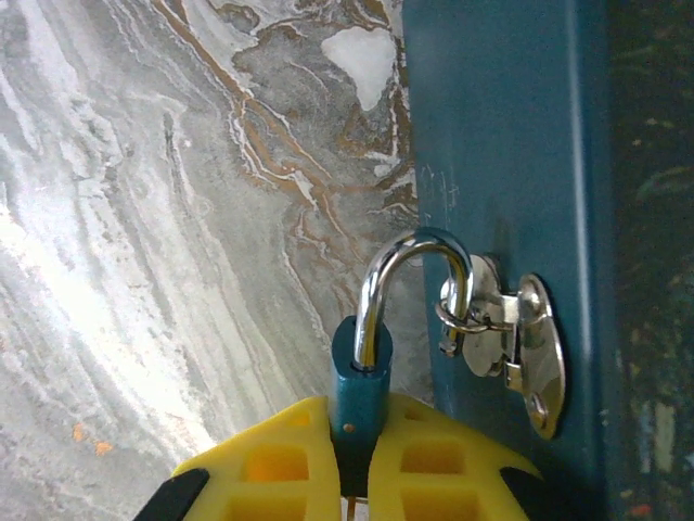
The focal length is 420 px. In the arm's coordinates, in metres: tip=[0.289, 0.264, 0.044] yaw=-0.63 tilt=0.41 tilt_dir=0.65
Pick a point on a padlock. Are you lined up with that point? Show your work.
Padlock: at (367, 442)
Going straight down, the gripper lands at: (340, 379)
Error right in the image: about -0.001 m
Error up in the image: about 0.006 m (measured parallel to the ground, though from here the point appears below the landing spot)
Image right, in the arm's axes = (cos(yaw), sin(yaw)) = (cos(-0.63), sin(-0.63)) = (0.808, -0.589)
Image up, in the arm's axes = (-sin(yaw), cos(yaw)) = (0.589, 0.808)
Move = error right * image right + error up * image up = -0.001 * (0.808, -0.589) + 0.006 * (0.589, 0.808) = (0.003, 0.005) m
Target = tip + move = (0.289, 0.264) + (0.003, 0.005) = (0.292, 0.269) m
Length of the move = sqrt(0.003^2 + 0.005^2) = 0.006 m
Lined up (within 0.02 m)? 0.006 < 0.02, so yes
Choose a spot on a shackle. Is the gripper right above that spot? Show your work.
Shackle: at (425, 239)
Going straight down, the gripper lands at: (340, 379)
Error right in the image: about 0.010 m
Error up in the image: about 0.041 m
Image right, in the arm's axes = (cos(yaw), sin(yaw)) = (cos(-0.63), sin(-0.63)) = (0.808, -0.589)
Image up, in the arm's axes = (-sin(yaw), cos(yaw)) = (0.589, 0.808)
Move = error right * image right + error up * image up = 0.010 * (0.808, -0.589) + 0.041 * (0.589, 0.808) = (0.032, 0.027) m
Target = tip + move = (0.289, 0.264) + (0.032, 0.027) = (0.321, 0.291) m
Length of the move = sqrt(0.032^2 + 0.027^2) = 0.042 m
Lined up (within 0.02 m)? 0.042 >= 0.02, so no
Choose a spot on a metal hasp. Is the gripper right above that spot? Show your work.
Metal hasp: at (512, 341)
Going straight down, the gripper lands at: (340, 379)
Error right in the image: about 0.023 m
Error up in the image: about 0.023 m
Image right, in the arm's axes = (cos(yaw), sin(yaw)) = (cos(-0.63), sin(-0.63)) = (0.808, -0.589)
Image up, in the arm's axes = (-sin(yaw), cos(yaw)) = (0.589, 0.808)
Move = error right * image right + error up * image up = 0.023 * (0.808, -0.589) + 0.023 * (0.589, 0.808) = (0.032, 0.005) m
Target = tip + move = (0.289, 0.264) + (0.032, 0.005) = (0.321, 0.269) m
Length of the move = sqrt(0.032^2 + 0.005^2) = 0.032 m
Lined up (within 0.02 m)? 0.032 >= 0.02, so no
